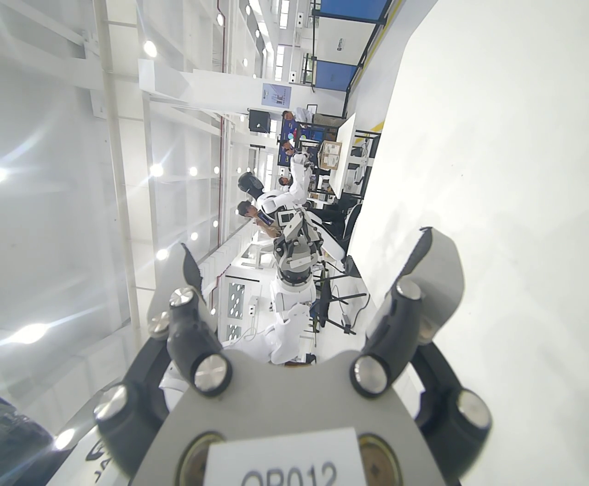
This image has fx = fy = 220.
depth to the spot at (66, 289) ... 9.0 feet.
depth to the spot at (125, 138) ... 9.9 feet.
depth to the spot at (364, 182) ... 9.1 feet.
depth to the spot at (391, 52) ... 8.3 feet.
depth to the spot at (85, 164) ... 8.7 feet.
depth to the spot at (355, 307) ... 8.5 feet.
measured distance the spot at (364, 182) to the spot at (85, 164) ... 12.1 feet.
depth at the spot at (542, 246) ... 0.5 feet.
